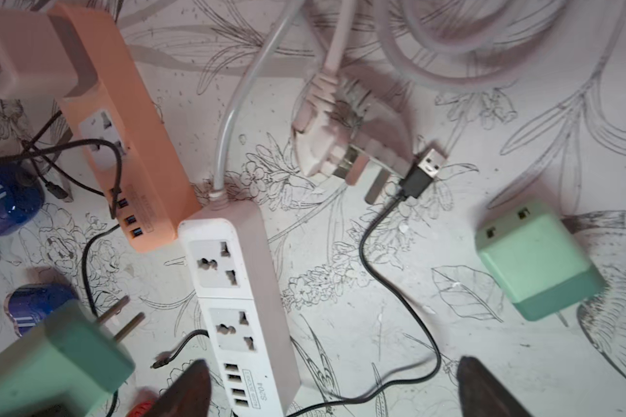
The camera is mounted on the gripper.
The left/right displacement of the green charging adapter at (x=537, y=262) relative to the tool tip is 9.9 centimeters right.
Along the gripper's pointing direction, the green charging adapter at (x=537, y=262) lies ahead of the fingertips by 6.8 centimeters.
